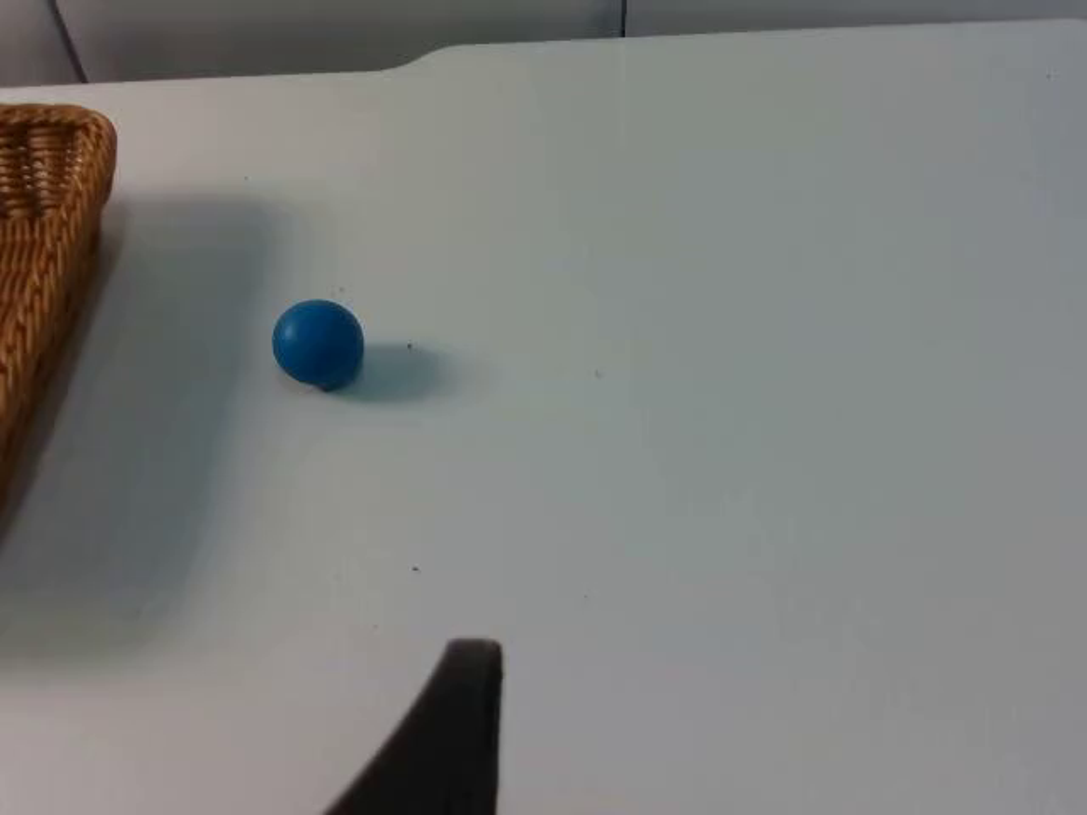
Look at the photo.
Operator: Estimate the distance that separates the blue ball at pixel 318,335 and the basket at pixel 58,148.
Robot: about 22 cm
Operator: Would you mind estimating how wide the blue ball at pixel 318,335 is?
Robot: about 4 cm
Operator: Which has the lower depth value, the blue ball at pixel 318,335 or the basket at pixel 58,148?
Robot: the blue ball
